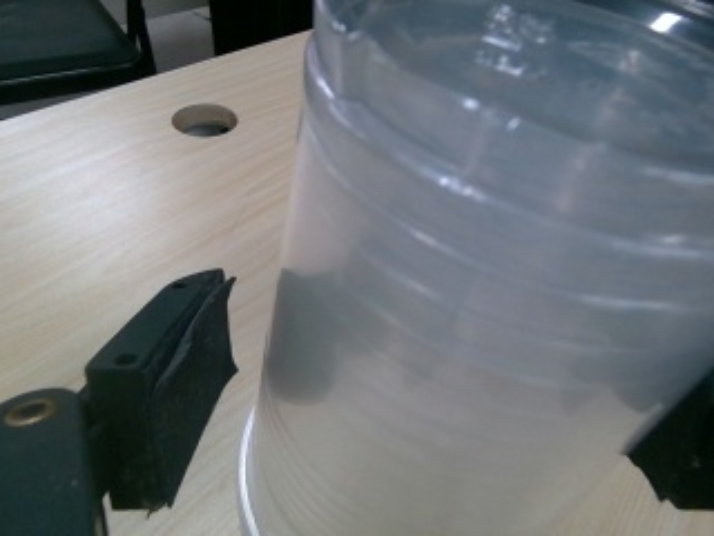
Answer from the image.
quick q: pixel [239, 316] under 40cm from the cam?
Yes.
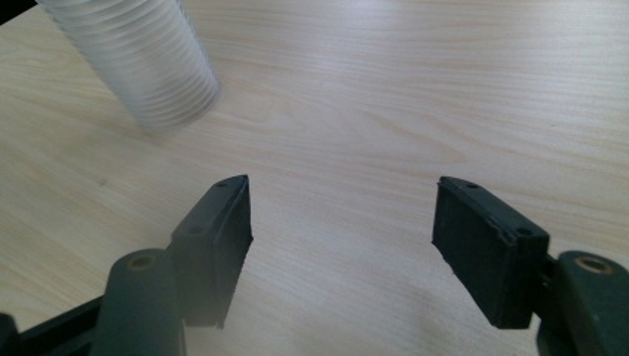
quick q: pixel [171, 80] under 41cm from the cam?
Yes.
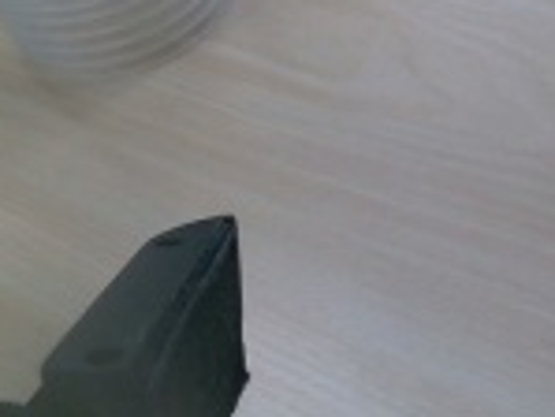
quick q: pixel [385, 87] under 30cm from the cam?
Yes.
